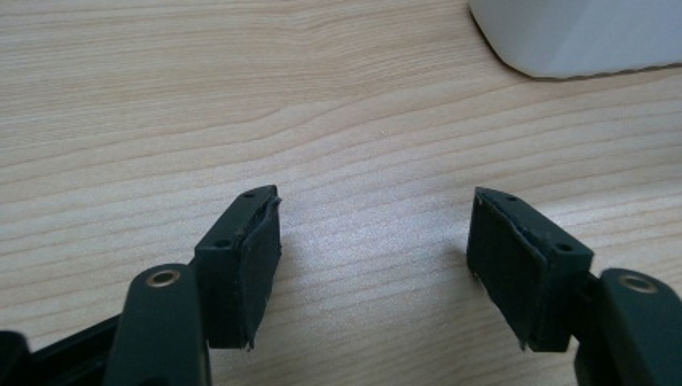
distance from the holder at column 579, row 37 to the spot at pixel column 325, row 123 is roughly 0.10 meters
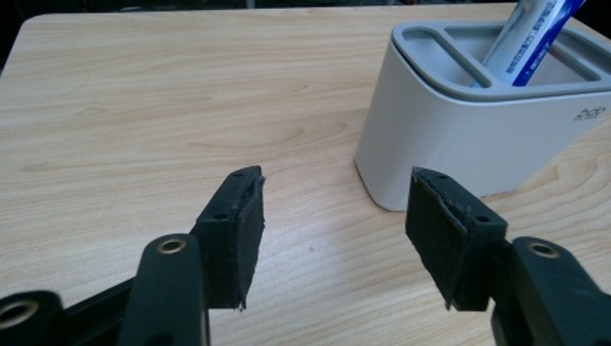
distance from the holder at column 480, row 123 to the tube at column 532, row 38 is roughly 0.06 meters
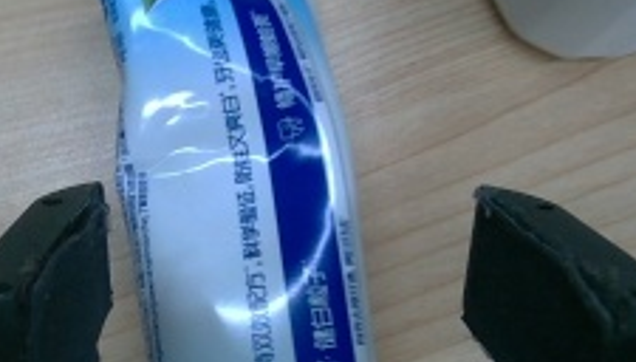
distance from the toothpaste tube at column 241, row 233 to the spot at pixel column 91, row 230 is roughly 0.03 meters
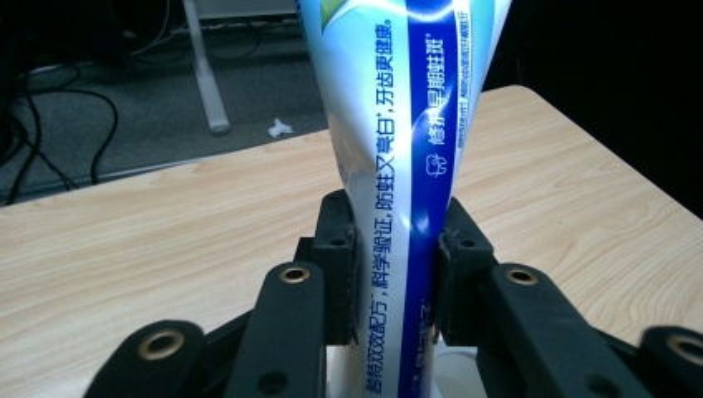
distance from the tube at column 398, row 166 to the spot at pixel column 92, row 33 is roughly 1.58 meters
